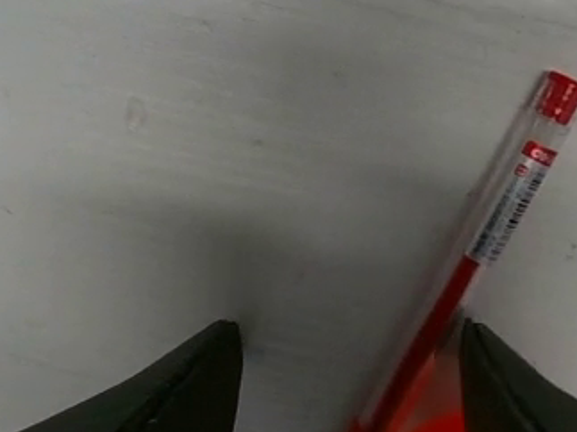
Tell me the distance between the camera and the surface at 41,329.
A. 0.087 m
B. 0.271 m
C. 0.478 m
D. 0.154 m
D.
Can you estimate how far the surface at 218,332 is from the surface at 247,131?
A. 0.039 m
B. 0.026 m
A.
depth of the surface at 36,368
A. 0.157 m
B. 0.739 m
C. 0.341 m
A.
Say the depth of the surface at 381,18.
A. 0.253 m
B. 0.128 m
B.
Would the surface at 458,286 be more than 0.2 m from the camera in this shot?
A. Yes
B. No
B.
